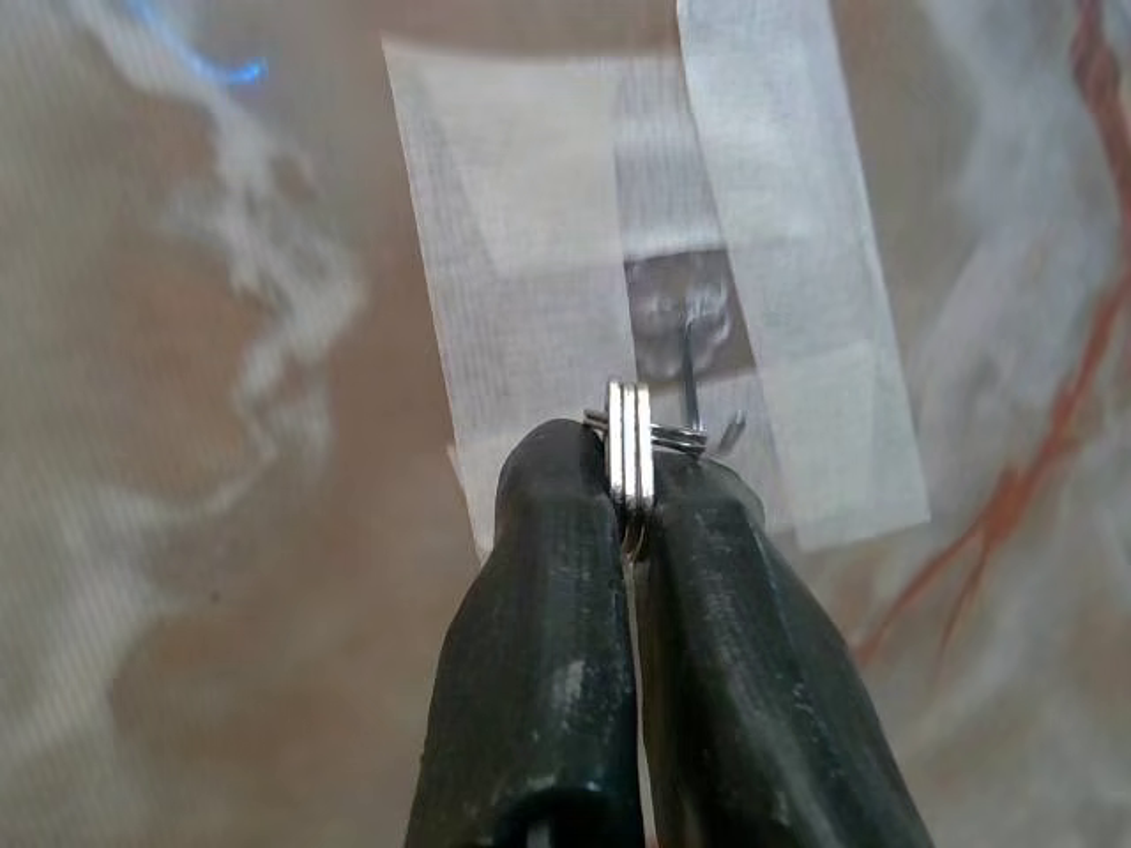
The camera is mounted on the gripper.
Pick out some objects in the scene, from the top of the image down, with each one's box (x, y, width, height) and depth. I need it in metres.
- white tape strip: [679, 0, 249, 549], 0.137 m
- white tape strip: [383, 41, 251, 508], 0.123 m
- white tape strip: [606, 57, 117, 203], 0.132 m

